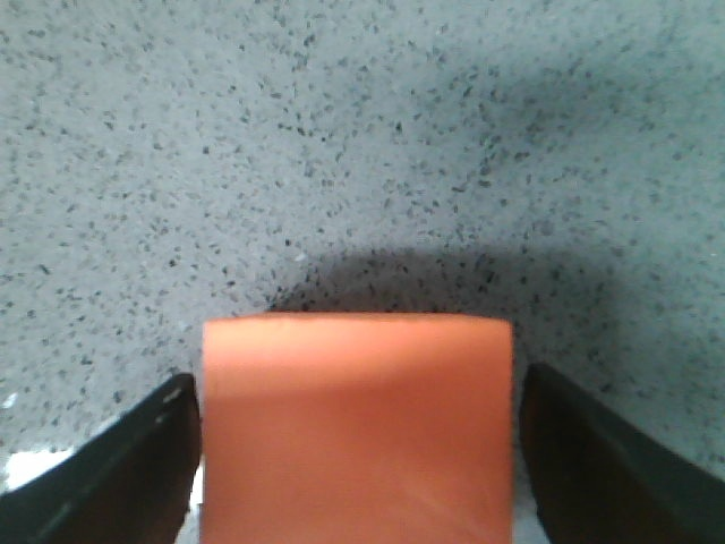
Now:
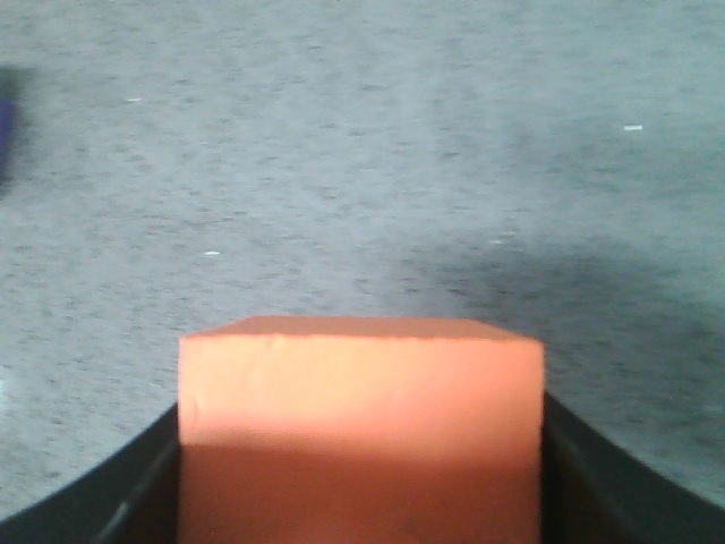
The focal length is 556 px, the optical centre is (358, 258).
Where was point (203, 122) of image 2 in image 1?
out of view
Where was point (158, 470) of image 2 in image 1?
on the gripper
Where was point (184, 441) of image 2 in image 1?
moved
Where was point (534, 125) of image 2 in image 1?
out of view
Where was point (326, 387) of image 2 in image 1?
moved
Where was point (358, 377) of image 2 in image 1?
moved
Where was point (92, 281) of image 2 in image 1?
out of view
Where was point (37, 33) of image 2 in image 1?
out of view
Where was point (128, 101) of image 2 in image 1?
out of view
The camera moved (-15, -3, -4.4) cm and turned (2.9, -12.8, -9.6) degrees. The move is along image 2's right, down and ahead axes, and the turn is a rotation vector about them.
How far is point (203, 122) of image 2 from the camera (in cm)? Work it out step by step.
Same point in image 1: out of view, so can't triangulate
Estimated depth ≈ 28.3 cm
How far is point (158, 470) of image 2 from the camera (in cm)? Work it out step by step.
Same point in image 1: it moves with the camera, so can't triangulate
Estimated depth ≈ 7.8 cm
